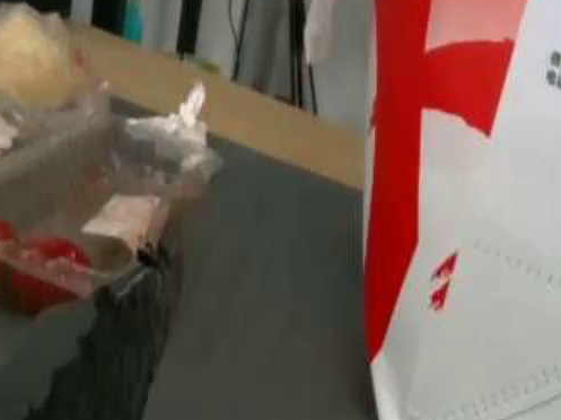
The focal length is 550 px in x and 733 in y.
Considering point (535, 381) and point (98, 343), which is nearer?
point (98, 343)

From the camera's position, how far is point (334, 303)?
39.1cm

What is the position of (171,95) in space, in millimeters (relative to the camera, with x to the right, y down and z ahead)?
(-125, -98, 675)

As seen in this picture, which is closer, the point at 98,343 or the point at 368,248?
the point at 98,343

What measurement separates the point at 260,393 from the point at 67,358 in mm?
218

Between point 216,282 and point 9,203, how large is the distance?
4.72 inches

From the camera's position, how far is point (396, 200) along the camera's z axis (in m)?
0.275

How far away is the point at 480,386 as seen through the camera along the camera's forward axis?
0.253 meters

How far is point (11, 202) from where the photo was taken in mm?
336

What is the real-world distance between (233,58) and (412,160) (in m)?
1.767

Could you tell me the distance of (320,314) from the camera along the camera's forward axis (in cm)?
37.5

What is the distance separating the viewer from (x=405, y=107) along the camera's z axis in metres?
0.270

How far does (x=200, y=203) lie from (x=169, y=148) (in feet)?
0.173

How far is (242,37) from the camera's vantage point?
1973mm

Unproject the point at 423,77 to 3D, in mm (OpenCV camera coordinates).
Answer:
(69, -48, 261)

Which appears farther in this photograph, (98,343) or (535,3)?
(535,3)

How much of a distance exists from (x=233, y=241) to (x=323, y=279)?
0.071m

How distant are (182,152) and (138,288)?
0.382m

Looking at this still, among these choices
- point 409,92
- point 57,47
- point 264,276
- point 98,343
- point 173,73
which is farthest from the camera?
point 173,73

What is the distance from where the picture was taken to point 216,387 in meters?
0.289

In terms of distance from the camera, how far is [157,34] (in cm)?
138.5

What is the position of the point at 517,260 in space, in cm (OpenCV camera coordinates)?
(10.8, 1.7, 23.7)

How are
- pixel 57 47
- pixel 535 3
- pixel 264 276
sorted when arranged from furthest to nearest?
pixel 57 47
pixel 264 276
pixel 535 3
